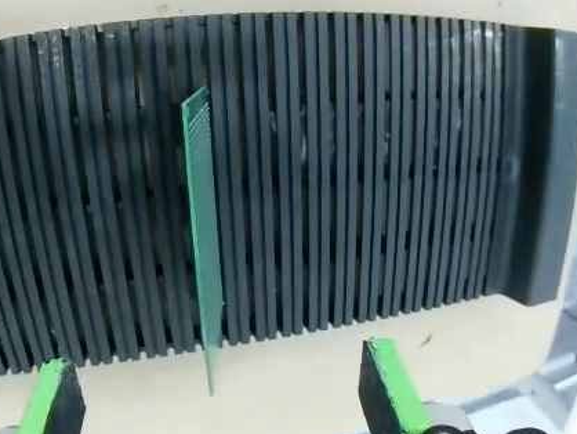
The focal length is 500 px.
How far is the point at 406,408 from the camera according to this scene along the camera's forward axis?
0.104m

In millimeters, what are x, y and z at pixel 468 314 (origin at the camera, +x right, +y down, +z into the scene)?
(136, 72, 356)

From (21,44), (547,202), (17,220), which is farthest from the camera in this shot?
(547,202)

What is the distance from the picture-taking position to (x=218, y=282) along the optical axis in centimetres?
25.8

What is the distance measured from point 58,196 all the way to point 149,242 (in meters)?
0.051

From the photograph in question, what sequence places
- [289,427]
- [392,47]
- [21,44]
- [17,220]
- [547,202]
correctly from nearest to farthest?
[21,44] → [17,220] → [392,47] → [547,202] → [289,427]

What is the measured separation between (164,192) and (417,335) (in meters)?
0.210

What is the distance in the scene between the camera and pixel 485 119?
0.909 feet

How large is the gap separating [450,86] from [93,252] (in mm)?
213

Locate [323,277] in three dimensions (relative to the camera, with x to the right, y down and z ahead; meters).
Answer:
(0.020, 0.034, 0.280)

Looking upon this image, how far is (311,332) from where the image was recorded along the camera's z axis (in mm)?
316

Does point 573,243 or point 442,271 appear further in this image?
point 573,243

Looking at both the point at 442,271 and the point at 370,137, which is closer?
the point at 370,137

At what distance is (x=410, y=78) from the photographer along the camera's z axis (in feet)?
0.840

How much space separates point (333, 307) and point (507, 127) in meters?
0.152

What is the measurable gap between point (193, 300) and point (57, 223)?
0.083 m

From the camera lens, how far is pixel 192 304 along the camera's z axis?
0.264 metres

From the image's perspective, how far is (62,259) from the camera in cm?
23.4

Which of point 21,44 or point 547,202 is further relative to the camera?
point 547,202

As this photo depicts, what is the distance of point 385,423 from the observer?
0.110m

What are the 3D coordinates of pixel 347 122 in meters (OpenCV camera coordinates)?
(0.031, -0.049, 0.255)

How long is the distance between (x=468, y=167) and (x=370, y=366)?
0.194 meters

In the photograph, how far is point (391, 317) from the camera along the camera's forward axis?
0.305 m
